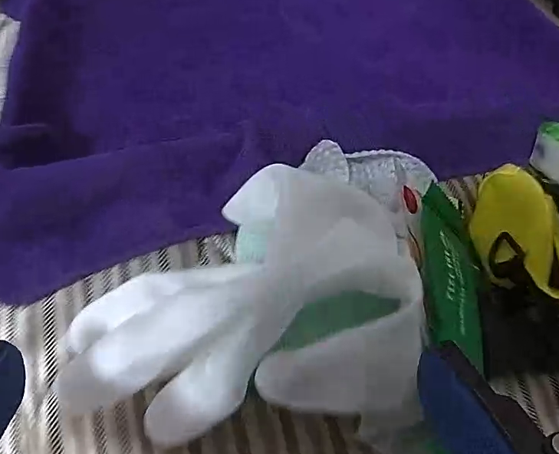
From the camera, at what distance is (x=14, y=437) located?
0.440ft

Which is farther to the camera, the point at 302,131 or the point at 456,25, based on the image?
the point at 456,25

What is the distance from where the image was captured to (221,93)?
228 millimetres

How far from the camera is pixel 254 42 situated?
254 mm

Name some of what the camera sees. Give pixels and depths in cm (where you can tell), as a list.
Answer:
- green wipes packet [453,291]: 15.1 cm
- white glove [200,345]: 12.2 cm
- purple towel [269,61]: 24.6 cm
- yellow mesh pouch [530,238]

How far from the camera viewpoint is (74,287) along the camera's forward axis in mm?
169

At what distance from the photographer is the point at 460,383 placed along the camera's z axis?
0.09 meters

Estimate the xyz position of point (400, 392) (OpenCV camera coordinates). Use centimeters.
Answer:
(3.6, 4.8, 12.8)

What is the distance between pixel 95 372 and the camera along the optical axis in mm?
120

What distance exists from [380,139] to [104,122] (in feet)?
0.42

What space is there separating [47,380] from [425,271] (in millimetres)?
136

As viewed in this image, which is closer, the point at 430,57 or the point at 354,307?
the point at 354,307

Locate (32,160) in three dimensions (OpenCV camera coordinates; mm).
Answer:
(-92, -25, 158)

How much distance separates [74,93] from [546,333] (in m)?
0.25

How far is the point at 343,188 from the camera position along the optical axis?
139mm

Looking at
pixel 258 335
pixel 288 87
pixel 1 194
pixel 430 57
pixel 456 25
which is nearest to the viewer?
pixel 258 335

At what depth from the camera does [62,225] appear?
0.16 meters

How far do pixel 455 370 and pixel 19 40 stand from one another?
23.6cm
